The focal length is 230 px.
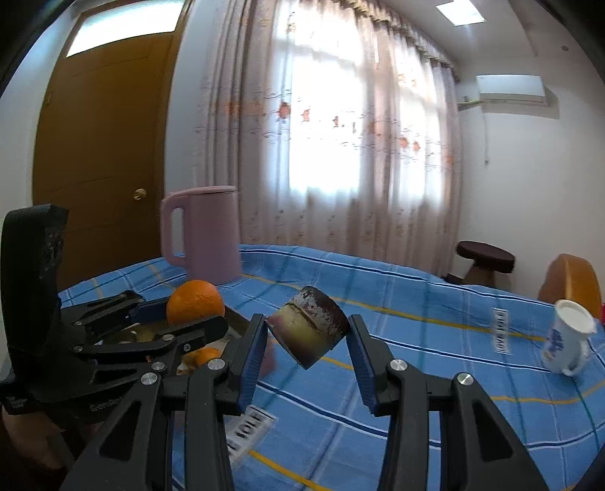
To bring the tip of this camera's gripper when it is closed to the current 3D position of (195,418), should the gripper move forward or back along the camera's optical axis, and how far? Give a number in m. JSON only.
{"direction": "back", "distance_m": 0.080}

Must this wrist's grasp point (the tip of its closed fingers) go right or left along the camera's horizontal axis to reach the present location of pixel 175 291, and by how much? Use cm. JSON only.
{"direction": "left", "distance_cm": 9.8}

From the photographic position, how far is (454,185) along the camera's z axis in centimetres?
189.3

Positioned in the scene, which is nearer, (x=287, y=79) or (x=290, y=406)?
(x=290, y=406)

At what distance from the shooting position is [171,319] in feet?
0.470

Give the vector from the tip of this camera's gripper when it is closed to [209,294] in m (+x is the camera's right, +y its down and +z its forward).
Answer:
(-0.069, -0.012, 0.025)

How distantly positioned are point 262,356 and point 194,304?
0.236 ft

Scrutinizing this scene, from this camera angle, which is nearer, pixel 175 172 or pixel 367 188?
pixel 175 172

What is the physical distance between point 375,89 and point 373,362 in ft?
5.356

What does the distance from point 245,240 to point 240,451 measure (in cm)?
108.6

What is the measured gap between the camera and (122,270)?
0.440 m

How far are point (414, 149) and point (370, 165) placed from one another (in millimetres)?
585

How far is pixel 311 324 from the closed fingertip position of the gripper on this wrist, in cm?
3.1

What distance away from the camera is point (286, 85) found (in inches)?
38.14

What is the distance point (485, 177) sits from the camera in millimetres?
1746

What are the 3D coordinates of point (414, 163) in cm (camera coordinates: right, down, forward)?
(87.7, -77.6, 160.3)

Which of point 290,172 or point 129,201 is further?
point 290,172

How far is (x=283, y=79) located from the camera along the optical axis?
958 mm

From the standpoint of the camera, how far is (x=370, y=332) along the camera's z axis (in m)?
0.342

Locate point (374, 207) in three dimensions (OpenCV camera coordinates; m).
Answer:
(0.455, -0.344, 1.440)

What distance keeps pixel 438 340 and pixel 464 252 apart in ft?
5.809

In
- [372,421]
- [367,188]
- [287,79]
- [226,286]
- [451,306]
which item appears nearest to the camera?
[372,421]

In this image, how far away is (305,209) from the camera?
129.6 cm

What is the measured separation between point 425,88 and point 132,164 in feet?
7.469

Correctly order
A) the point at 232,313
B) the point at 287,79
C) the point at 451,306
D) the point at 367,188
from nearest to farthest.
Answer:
the point at 232,313 < the point at 451,306 < the point at 287,79 < the point at 367,188

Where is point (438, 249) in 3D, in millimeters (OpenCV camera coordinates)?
(1305, -99, 2015)

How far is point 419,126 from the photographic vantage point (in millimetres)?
1524
